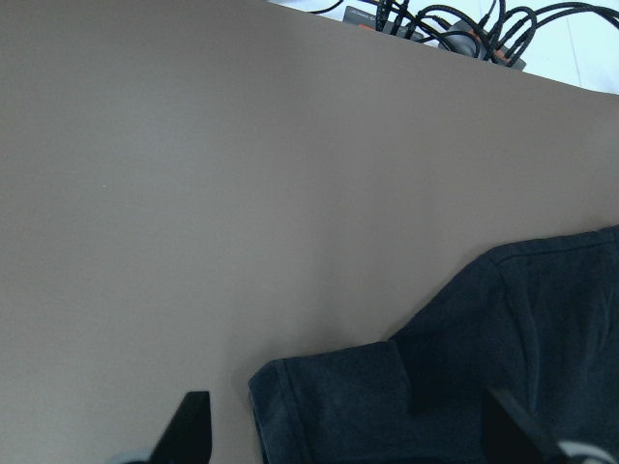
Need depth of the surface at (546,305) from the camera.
0.339m

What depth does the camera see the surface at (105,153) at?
0.304m

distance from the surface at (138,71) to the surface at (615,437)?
0.438m

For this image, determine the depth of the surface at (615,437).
0.323m

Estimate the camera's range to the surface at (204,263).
0.294m

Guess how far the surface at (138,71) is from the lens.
0.330m

